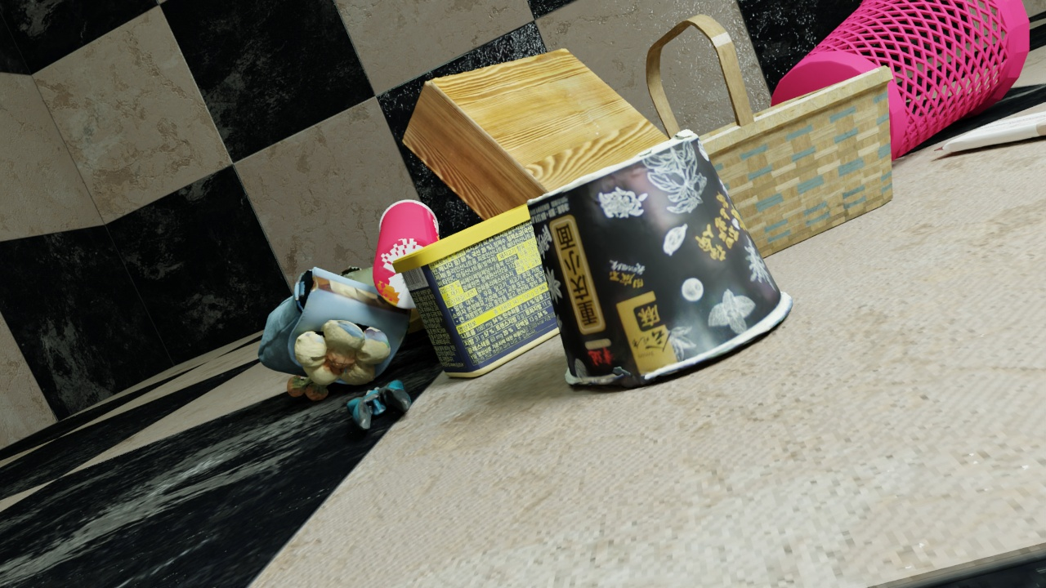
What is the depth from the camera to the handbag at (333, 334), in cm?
76.8
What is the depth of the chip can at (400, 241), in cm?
78.5
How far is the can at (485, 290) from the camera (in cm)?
61.1
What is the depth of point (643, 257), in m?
0.379
